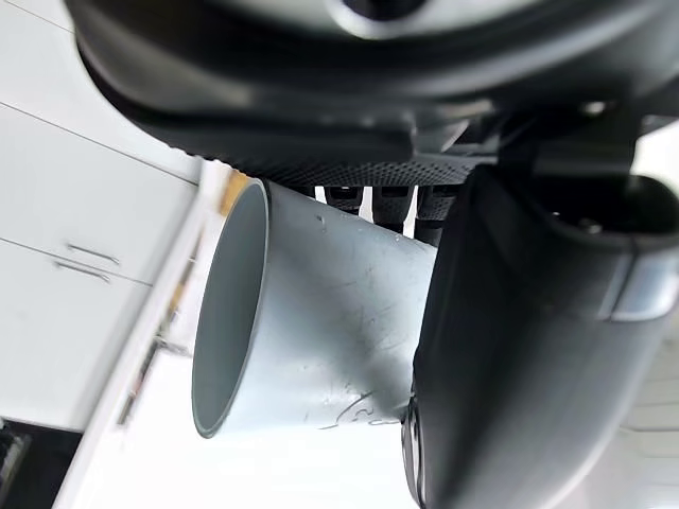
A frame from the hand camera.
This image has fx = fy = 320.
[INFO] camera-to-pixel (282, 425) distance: 0.09 m
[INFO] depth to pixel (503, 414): 0.05 m
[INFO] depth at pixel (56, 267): 0.90 m
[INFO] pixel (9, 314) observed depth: 0.82 m
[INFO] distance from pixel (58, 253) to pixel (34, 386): 0.37 m
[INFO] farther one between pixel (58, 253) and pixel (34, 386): Pixel (58, 253)
